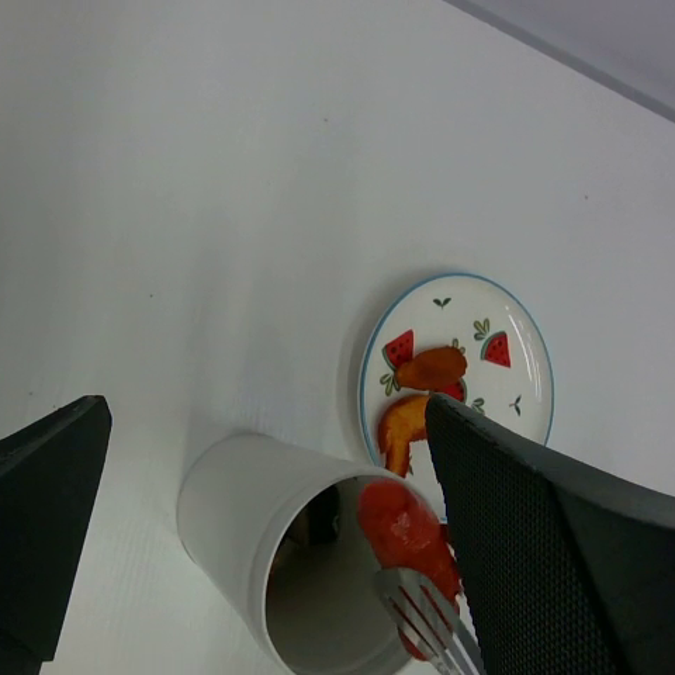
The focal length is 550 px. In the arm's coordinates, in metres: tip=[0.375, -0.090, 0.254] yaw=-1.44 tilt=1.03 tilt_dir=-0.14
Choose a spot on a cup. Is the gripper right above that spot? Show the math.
Cup: pixel (322, 622)
Where the gripper would land: (120, 399)
Gap right in the picture ~ 0.102 m
Gap up in the picture ~ -0.126 m
Picture right, in the arm's axes = (cos(yaw), sin(yaw)) = (cos(-1.44), sin(-1.44)) = (0.130, -0.991)
Picture up, in the arm's axes = (-sin(yaw), cos(yaw)) = (0.991, 0.130)
Move = gap right * picture right + gap up * picture up = 0.102 * (0.130, -0.991) + (-0.126) * (0.991, 0.130) = (-0.112, -0.117) m
Target = tip + move = (0.375, -0.090) + (-0.112, -0.117) = (0.263, -0.207) m
Distance to move = sqrt((-0.112)**2 + (-0.117)**2) = 0.162 m
Lined up (within 0.02 m)? 0.162 >= 0.02, so no
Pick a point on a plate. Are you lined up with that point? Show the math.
Plate: pixel (463, 310)
Where the gripper would land: (120, 399)
Gap right in the picture ~ 0.285 m
Gap up in the picture ~ 0.075 m
Picture right, in the arm's axes = (cos(yaw), sin(yaw)) = (cos(-1.44), sin(-1.44)) = (0.130, -0.991)
Picture up, in the arm's axes = (-sin(yaw), cos(yaw)) = (0.991, 0.130)
Move = gap right * picture right + gap up * picture up = 0.285 * (0.130, -0.991) + 0.075 * (0.991, 0.130) = (0.111, -0.273) m
Target = tip + move = (0.375, -0.090) + (0.111, -0.273) = (0.486, -0.363) m
Distance to move = sqrt(0.111**2 + (-0.273)**2) = 0.295 m
Lined up (within 0.02 m)? 0.295 >= 0.02, so no
